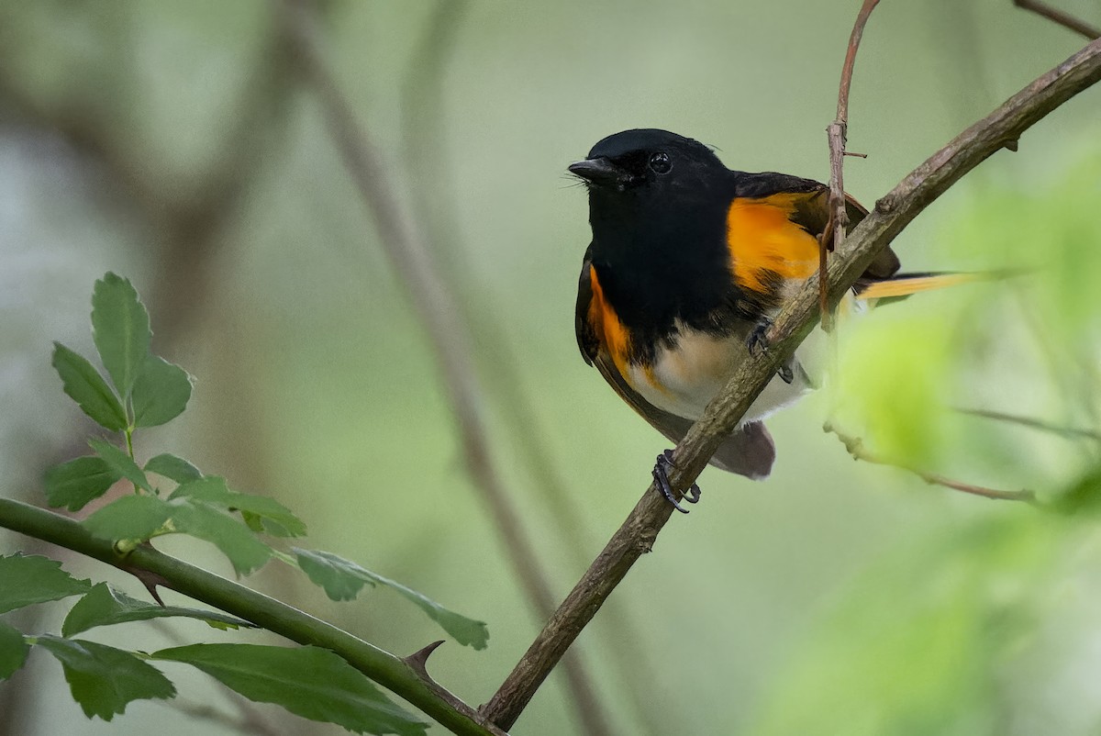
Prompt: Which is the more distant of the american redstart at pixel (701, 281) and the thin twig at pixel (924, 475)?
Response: american redstart

